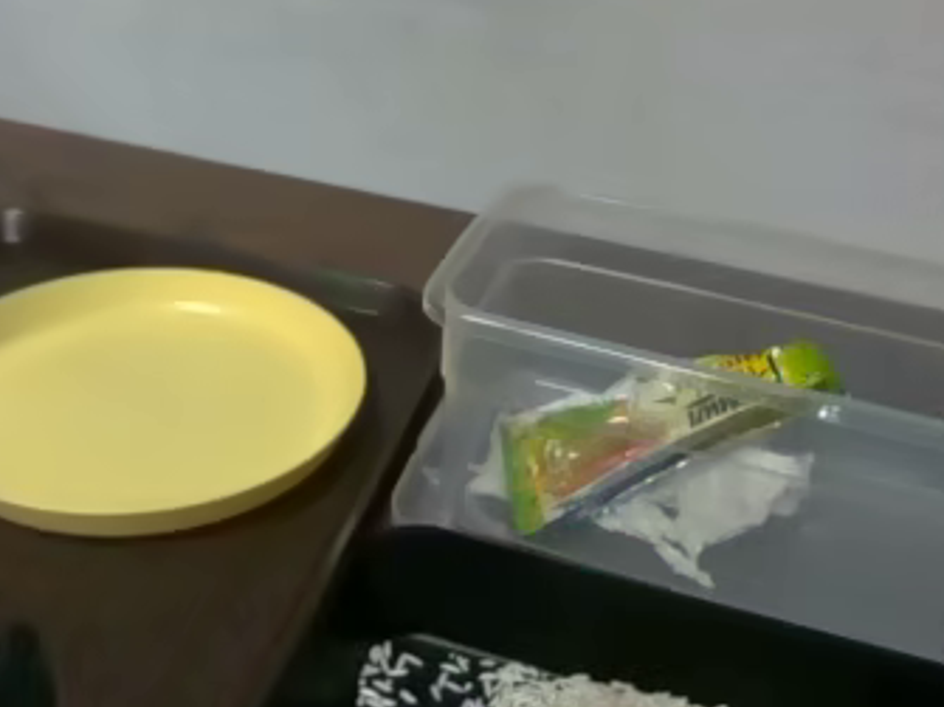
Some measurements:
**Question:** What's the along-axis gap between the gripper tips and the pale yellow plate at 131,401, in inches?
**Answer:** 11.0 in in the pointing direction.

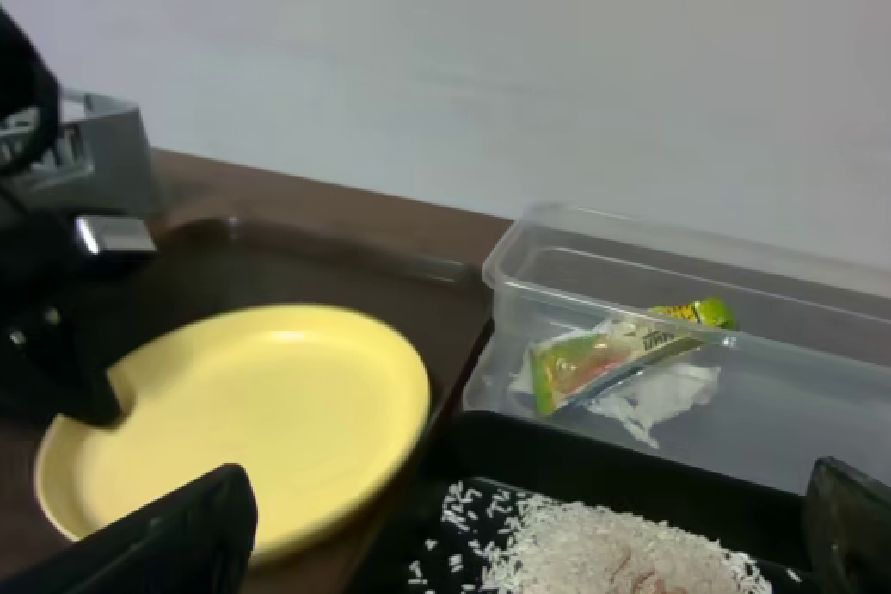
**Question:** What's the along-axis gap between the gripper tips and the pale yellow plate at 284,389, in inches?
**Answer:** 8.6 in in the pointing direction.

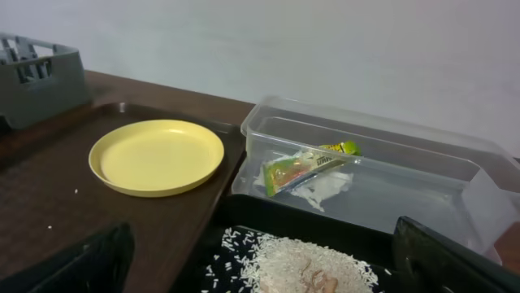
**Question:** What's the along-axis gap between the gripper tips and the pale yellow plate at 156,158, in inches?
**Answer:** 11.0 in in the pointing direction.

